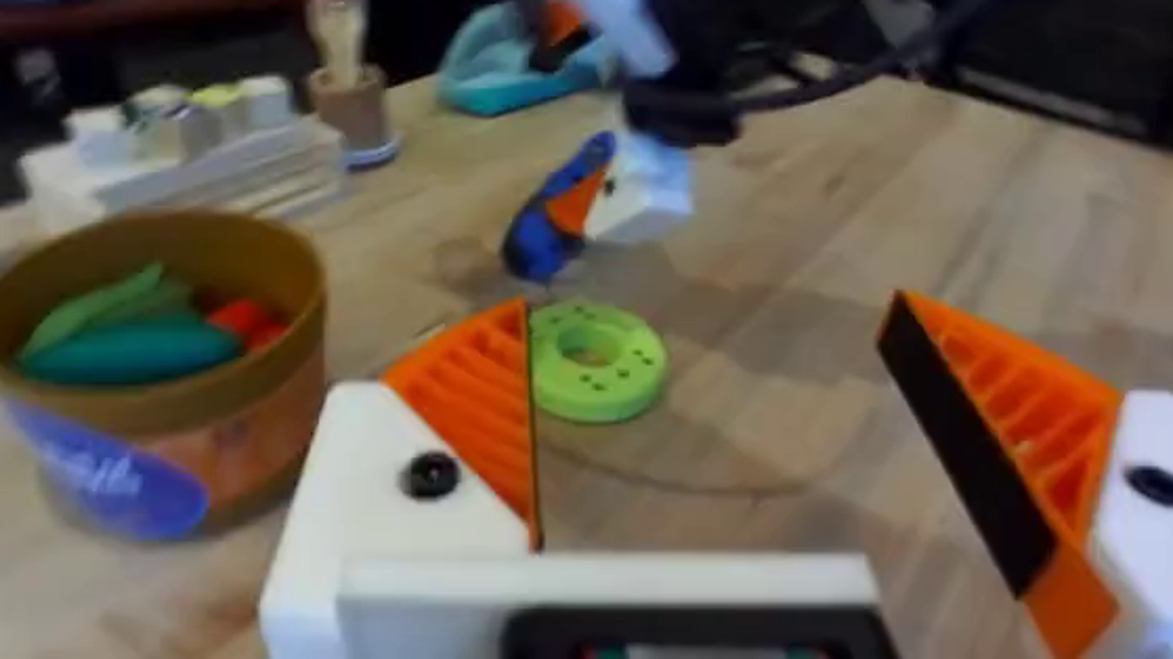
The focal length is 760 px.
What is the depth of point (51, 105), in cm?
271.3
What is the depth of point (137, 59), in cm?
298.8
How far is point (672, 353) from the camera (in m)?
0.465
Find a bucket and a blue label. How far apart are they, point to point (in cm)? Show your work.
Bucket: at (173, 456), depth ~ 29.2 cm
Blue label: at (131, 490), depth ~ 30.0 cm
Gap in the image plane ~ 2.5 cm
Depth gap = 30.0 - 29.2 = 0.8 cm
Distance = sqrt(gap in the image plane**2 + depth gap**2) = sqrt(2.5**2 + 0.8**2) = 2.6 cm
